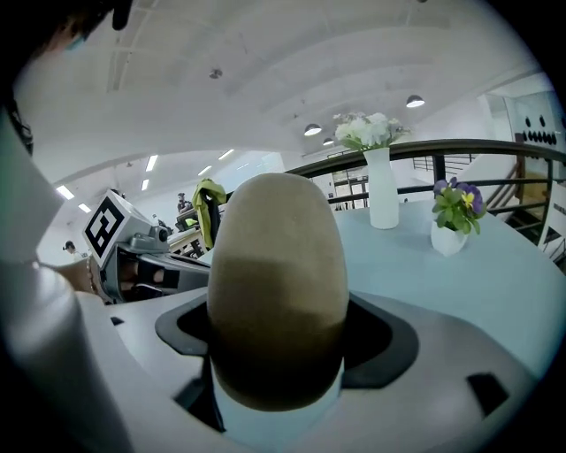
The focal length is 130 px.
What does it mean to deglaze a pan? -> Loosening browned bits with liquid
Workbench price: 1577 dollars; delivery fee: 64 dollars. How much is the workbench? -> The workbench costs 1577 dollars.
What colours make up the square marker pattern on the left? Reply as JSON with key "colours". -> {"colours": ["black", "white"]}
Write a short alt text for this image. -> A smooth tan object fills the centre of a wide-angle gripper view, with potted flowers on a table behind it.
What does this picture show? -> A fisheye view from a gripper shows a rounded tan object up close, with two vases of flowers on a pale table in a bright white room.
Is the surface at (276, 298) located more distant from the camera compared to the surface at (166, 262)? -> No.
